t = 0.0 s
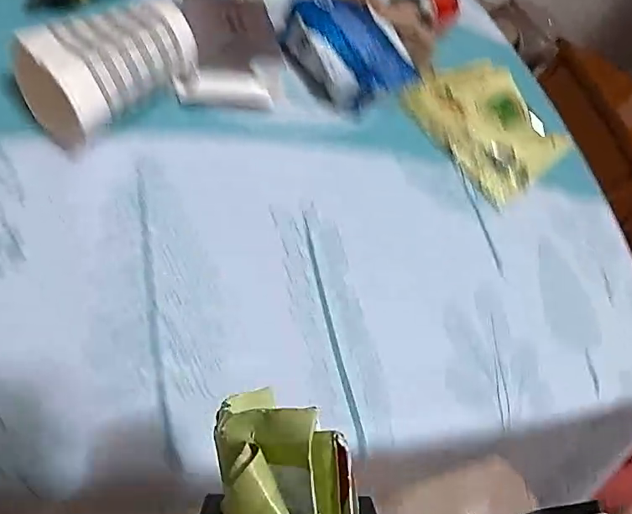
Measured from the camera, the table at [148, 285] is 229 mm away.
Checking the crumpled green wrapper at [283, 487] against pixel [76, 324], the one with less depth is the crumpled green wrapper at [283, 487].
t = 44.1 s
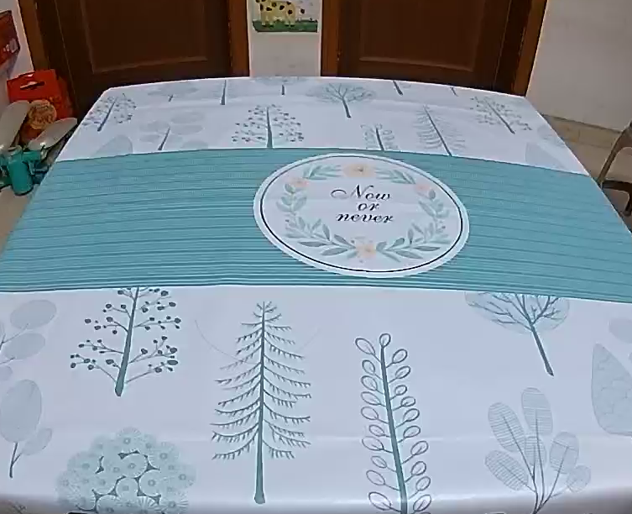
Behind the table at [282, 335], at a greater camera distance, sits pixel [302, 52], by 1684 mm.
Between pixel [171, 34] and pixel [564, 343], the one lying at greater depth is pixel [171, 34].
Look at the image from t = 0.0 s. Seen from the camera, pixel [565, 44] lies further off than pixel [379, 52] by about 946 mm.
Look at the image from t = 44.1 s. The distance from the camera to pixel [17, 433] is 298 mm.
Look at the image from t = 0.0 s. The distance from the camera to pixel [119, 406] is 194 mm.
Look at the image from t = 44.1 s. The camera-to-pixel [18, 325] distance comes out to 374 mm.
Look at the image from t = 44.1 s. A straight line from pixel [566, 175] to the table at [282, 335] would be 439 mm long.
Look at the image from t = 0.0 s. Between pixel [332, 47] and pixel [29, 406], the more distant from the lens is pixel [332, 47].
